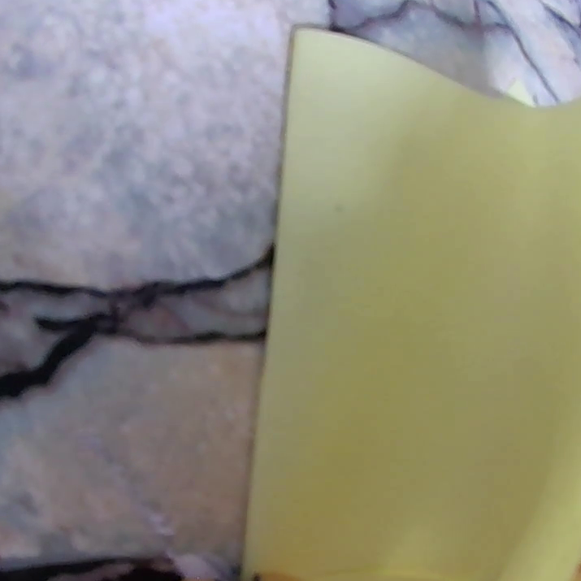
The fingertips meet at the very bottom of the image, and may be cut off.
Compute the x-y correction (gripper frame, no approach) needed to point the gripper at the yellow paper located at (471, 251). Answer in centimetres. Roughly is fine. 5 cm to the right, 5 cm up.
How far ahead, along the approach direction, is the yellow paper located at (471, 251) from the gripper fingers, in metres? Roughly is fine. 0.03 m.
